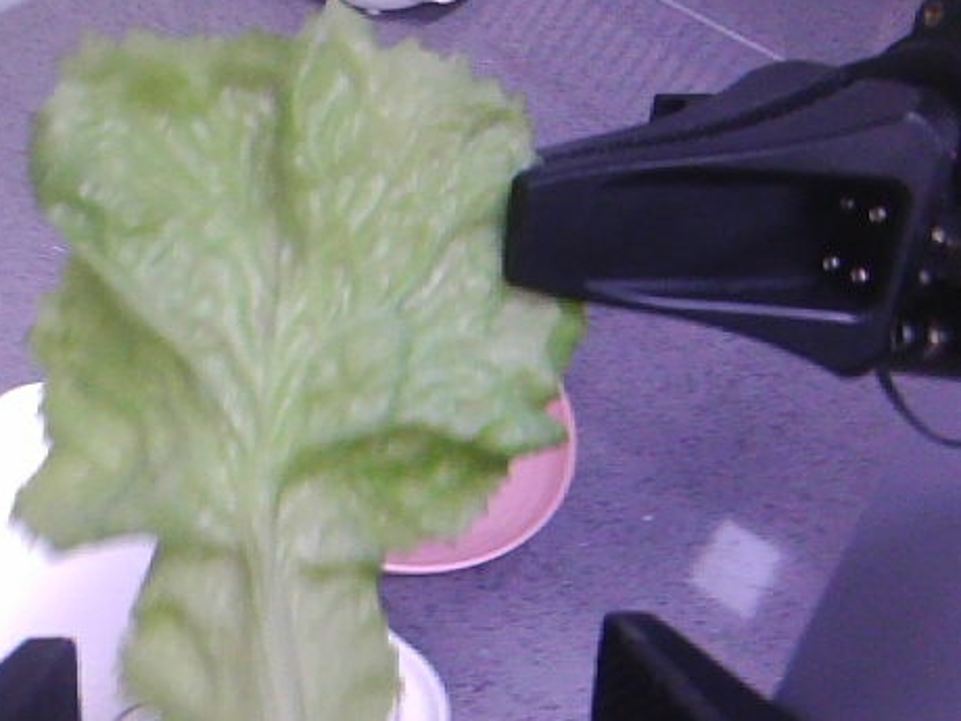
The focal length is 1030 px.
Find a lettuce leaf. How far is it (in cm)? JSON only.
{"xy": [301, 377], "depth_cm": 19.5}
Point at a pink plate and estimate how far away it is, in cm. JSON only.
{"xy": [529, 498], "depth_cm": 53.9}
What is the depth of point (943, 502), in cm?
97.1
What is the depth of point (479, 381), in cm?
20.2
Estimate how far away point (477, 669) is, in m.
0.49
